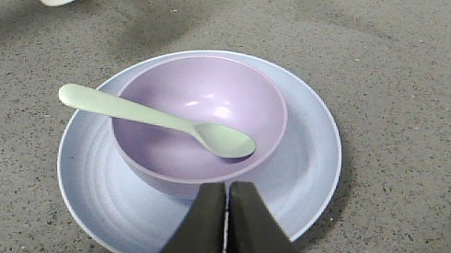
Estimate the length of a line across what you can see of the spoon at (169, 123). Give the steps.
Real size ≈ 15.7 cm
Endpoints: (61, 87), (253, 151)
Size in the image = √((253 − 61)² + (151 − 87)²) = 202 px
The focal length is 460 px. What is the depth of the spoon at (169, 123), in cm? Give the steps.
Depth = focal length × real size ÷ size in the image = 460 × 15.7 ÷ 202 = 35.8 cm
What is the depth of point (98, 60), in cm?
49.6
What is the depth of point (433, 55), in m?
0.495
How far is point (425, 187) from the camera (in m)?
0.375
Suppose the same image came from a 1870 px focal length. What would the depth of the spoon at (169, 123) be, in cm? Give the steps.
Depth = focal length × real size ÷ size in the image = 1870 × 15.7 ÷ 202 = 145.3 cm
